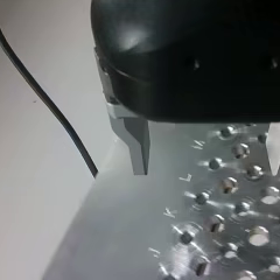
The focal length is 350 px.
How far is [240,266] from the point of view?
0.476ft

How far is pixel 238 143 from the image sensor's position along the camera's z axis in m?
0.178

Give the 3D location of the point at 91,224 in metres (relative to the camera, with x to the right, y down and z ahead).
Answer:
(-0.024, 0.043, 0.182)

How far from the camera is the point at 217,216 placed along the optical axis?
6.32 inches

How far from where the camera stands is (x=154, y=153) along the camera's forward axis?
0.632 ft

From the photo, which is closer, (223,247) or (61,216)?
(223,247)

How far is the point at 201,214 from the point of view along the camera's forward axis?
164 millimetres

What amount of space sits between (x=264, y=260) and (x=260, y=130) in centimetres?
6.7

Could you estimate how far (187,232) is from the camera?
162 mm

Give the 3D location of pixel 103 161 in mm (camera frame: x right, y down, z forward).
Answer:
(-21, 12, 204)

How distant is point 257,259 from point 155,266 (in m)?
0.045

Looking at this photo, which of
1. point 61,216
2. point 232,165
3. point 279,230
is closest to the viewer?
point 279,230

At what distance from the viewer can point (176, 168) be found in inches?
7.19

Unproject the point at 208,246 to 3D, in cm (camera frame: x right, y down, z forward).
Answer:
(3.0, 4.8, 15.4)

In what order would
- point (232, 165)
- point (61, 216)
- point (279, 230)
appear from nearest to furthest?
1. point (279, 230)
2. point (232, 165)
3. point (61, 216)

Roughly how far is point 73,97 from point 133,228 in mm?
111

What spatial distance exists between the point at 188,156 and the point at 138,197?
3.3 centimetres

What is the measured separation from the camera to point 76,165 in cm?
21.2

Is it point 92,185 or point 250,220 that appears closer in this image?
point 250,220

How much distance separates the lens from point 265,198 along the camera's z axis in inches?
6.18

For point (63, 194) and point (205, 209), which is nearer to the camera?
point (205, 209)

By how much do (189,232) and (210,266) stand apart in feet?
0.060
